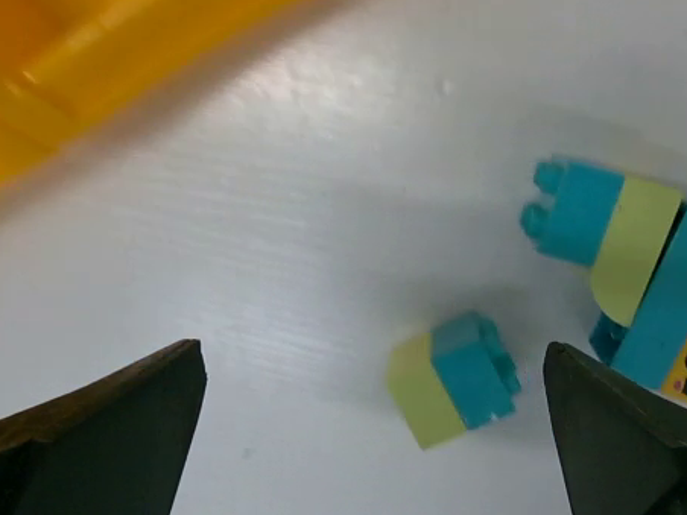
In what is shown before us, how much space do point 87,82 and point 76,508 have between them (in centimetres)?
14.5

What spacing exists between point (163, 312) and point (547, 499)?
0.183 metres

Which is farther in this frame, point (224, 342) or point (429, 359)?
point (224, 342)

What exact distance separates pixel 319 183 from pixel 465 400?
9.8 centimetres

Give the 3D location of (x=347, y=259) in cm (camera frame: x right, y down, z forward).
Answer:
(0.2, 0.1, 23.8)

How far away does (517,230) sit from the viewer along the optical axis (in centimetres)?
22.3

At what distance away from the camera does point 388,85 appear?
0.720ft

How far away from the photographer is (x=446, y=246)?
9.03 inches

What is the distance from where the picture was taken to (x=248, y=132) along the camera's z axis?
0.765 feet

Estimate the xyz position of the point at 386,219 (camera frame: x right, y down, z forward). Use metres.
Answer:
(0.017, -0.015, 0.231)

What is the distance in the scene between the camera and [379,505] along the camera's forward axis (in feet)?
0.861

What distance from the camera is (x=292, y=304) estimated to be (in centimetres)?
24.7

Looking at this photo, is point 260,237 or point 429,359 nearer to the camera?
point 429,359

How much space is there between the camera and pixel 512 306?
0.755 ft

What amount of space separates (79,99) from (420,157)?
11.7cm

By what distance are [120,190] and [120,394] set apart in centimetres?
15.6

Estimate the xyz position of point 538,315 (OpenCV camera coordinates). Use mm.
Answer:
(77, 23, 229)

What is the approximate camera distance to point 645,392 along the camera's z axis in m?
0.103

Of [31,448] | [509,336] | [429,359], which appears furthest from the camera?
[509,336]

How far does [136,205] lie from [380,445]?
5.62 inches

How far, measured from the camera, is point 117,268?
10.11 inches

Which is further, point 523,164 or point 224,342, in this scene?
point 224,342

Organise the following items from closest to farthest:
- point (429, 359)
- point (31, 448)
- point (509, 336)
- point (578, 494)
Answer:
point (31, 448) < point (578, 494) < point (429, 359) < point (509, 336)
